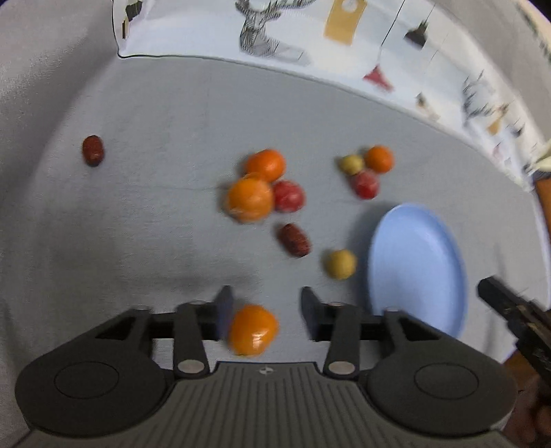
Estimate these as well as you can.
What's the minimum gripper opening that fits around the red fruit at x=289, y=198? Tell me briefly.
Best guess: 1.2 inches.
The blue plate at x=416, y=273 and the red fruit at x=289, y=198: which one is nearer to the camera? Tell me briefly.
The red fruit, it seems.
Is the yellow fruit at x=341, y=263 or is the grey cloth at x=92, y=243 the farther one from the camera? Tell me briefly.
The more distant is the yellow fruit.
